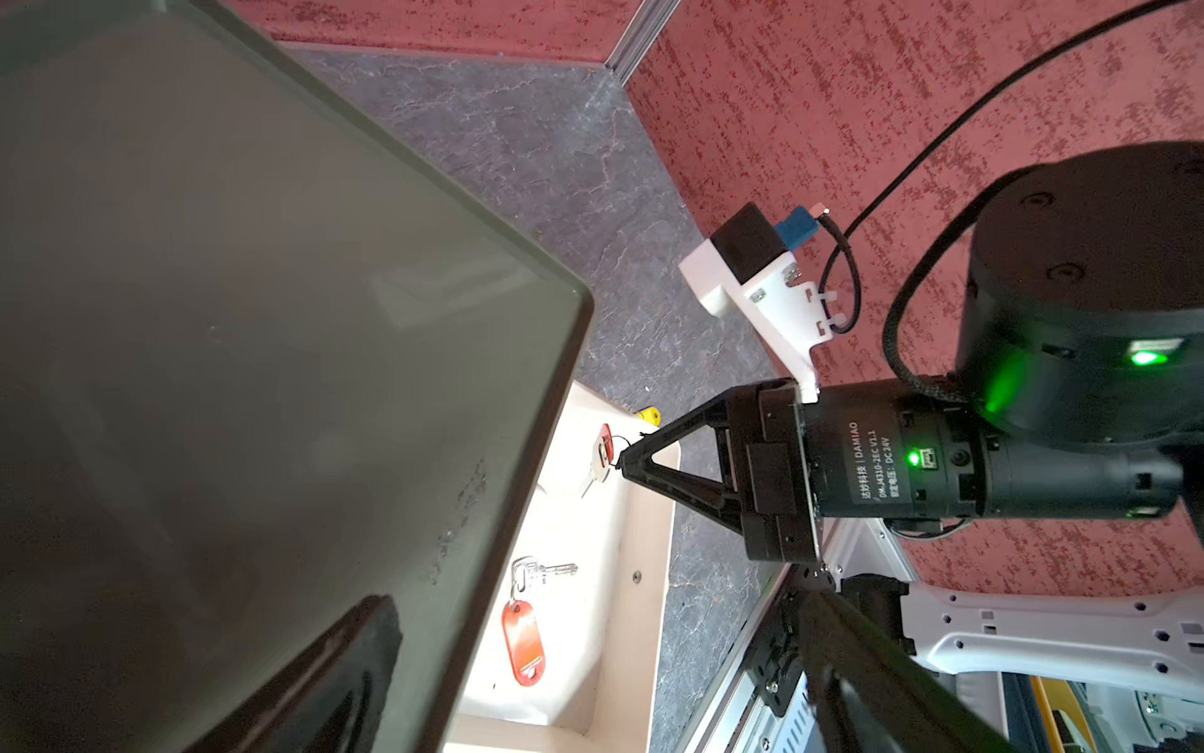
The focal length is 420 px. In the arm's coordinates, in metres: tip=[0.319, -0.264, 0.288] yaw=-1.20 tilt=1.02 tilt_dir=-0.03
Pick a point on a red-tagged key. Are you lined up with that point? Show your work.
Red-tagged key: at (520, 629)
Where the gripper would land, going straight down: (494, 602)
Error right in the picture ≈ 0.071 m
Error up in the picture ≈ -0.020 m
Picture right, in the arm's axes = (cos(yaw), sin(yaw)) = (cos(-1.20), sin(-1.20)) = (0.362, -0.932)
Picture up, in the arm's axes = (-sin(yaw), cos(yaw)) = (0.932, 0.362)
Move = error right × picture right + error up × picture up = 0.071 × (0.362, -0.932) + (-0.020) × (0.932, 0.362) = (0.007, -0.073) m
Target = tip + move = (0.319, -0.264) + (0.007, -0.073) = (0.326, -0.337) m
Distance to move = √(0.007² + (-0.073)²) = 0.073 m
Lined up (within 0.02 m)? 0.073 ≥ 0.02, so no
